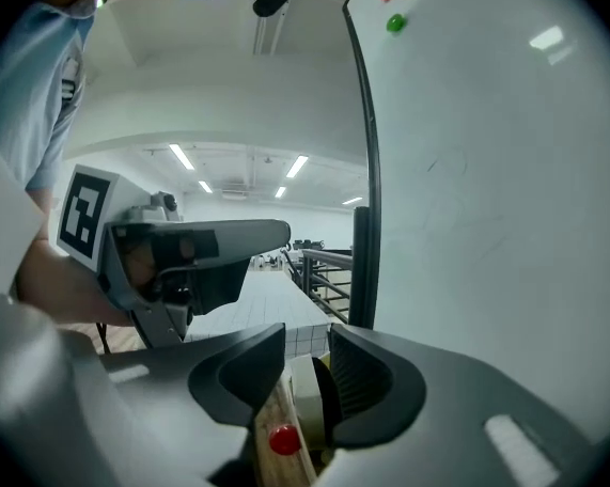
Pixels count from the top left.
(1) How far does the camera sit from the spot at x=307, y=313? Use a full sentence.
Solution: Relative to the camera, the spot at x=307, y=313 sits at a depth of 75.8 cm.
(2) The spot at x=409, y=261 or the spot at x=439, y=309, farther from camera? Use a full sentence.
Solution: Between the spot at x=409, y=261 and the spot at x=439, y=309, the more distant from the lens is the spot at x=409, y=261.
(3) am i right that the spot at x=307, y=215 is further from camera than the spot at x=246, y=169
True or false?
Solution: True.
